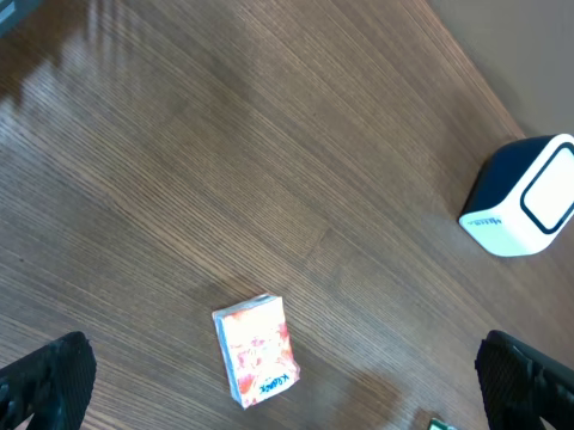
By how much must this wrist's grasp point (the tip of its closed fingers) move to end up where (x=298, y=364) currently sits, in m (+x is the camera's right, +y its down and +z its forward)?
(0.011, 0.099, 0.247)

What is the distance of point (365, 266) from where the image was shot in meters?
0.38

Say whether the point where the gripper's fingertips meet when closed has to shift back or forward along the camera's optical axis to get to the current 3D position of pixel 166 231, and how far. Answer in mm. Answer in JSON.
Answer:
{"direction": "forward", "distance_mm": 201}

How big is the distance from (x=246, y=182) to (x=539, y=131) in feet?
1.35

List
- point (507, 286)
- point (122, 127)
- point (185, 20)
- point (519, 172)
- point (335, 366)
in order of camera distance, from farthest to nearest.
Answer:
point (507, 286), point (519, 172), point (335, 366), point (185, 20), point (122, 127)

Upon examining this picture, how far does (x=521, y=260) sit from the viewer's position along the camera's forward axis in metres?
0.49

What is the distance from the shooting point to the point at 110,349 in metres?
0.28

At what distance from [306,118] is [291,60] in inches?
2.13

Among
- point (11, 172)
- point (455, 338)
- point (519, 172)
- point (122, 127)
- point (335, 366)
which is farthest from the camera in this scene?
point (455, 338)

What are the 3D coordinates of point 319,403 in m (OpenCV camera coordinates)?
(0.030, 0.171, 0.350)

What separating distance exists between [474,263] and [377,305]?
14.8cm

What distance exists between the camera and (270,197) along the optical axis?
33.7cm

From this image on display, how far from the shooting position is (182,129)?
30.5 centimetres

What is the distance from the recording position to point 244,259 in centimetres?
32.4

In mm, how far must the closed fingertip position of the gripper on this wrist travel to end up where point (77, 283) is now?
226

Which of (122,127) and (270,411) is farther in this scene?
(270,411)

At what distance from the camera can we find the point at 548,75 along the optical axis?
0.44 m

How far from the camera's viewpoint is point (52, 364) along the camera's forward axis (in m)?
0.08

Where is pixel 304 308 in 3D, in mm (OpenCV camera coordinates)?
(15, 84, 347)

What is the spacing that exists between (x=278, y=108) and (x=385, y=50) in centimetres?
14.7

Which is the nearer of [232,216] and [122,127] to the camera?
[122,127]

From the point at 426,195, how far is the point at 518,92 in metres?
0.19

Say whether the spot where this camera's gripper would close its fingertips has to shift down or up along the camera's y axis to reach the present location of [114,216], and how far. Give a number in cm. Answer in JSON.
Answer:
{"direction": "up", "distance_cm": 3.3}

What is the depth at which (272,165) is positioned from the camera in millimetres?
339

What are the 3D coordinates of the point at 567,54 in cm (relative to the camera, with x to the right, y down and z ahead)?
(29.6, -17.0, 40.4)

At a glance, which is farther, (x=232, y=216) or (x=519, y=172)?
(x=519, y=172)

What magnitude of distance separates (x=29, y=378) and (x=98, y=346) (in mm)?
226
